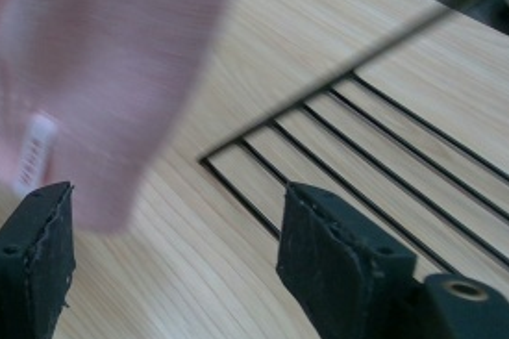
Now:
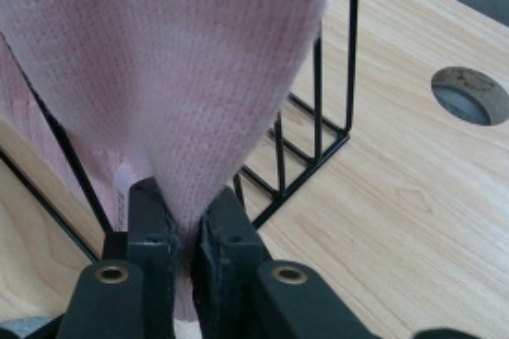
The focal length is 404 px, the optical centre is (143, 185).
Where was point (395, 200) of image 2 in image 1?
out of view
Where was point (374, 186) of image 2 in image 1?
out of view
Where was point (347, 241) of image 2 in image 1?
out of view
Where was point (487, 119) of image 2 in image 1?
out of view
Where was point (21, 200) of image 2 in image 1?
hidden
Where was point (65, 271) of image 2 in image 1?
out of view
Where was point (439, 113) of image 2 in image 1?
out of view
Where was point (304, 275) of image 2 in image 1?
on the gripper
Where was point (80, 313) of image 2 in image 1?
on the gripper
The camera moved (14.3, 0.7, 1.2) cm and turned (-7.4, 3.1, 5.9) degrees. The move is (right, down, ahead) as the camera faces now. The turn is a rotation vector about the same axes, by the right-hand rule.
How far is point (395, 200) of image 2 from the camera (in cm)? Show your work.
In image 1: out of view, so can't triangulate
Depth ≈ 21.9 cm
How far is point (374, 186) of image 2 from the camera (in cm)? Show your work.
In image 1: out of view, so can't triangulate
Depth ≈ 22.3 cm
